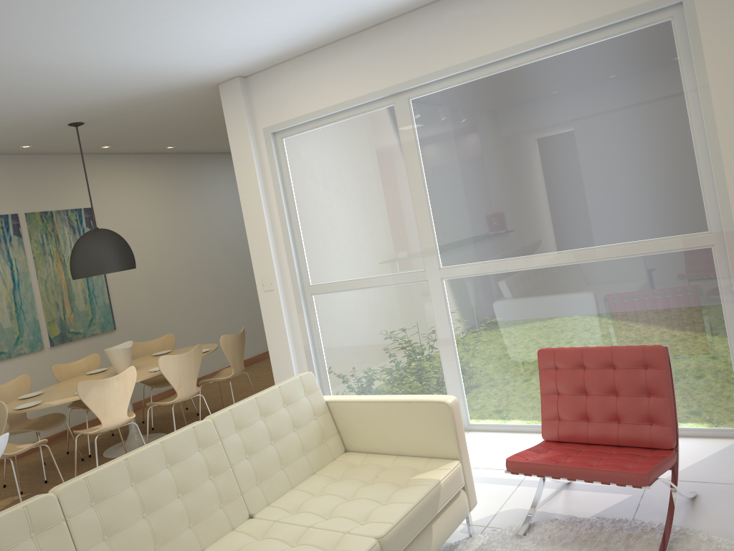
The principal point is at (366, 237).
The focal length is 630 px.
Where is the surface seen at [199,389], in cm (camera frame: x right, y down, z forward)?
(-157, 142, 595)

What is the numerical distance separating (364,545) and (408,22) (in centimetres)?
358

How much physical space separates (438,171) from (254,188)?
5.72 feet

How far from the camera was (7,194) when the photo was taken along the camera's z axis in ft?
22.5

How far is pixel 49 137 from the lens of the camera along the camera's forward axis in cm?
655

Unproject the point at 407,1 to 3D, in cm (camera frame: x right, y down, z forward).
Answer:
(29, -167, 447)

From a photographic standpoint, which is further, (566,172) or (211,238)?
(211,238)

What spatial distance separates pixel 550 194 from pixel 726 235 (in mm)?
1089

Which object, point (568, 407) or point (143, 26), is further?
point (143, 26)

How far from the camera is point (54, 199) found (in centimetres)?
730

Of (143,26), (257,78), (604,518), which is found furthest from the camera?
(257,78)

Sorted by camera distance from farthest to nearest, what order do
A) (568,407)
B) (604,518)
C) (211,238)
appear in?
1. (211,238)
2. (568,407)
3. (604,518)

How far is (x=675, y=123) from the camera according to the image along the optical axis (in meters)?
3.88

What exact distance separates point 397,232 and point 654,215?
74.2 inches

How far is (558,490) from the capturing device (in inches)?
143

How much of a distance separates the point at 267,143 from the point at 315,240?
37.7 inches

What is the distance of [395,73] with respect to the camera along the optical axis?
190 inches

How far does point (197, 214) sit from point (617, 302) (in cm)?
636

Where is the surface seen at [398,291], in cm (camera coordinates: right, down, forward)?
(26, 43, 510)

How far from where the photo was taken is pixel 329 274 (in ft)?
17.9

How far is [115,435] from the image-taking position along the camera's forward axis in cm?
675

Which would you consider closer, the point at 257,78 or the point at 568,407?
the point at 568,407

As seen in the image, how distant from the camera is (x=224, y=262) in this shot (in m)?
9.31
